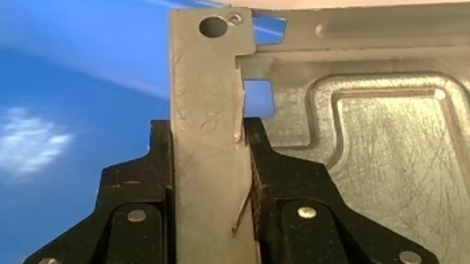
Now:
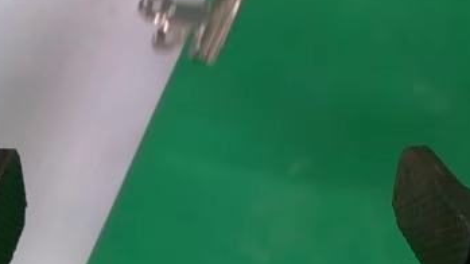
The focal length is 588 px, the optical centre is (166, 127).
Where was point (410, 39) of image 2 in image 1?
out of view
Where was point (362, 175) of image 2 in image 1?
out of view
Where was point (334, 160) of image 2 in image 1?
out of view
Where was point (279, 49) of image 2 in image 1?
out of view
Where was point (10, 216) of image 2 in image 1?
on the gripper
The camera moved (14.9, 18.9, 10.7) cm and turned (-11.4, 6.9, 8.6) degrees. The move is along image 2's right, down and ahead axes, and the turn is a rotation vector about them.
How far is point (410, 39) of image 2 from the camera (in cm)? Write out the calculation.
In image 1: out of view, so can't triangulate
Estimated depth ≈ 33.6 cm
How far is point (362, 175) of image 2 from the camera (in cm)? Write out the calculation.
In image 1: out of view, so can't triangulate
Estimated depth ≈ 29.1 cm
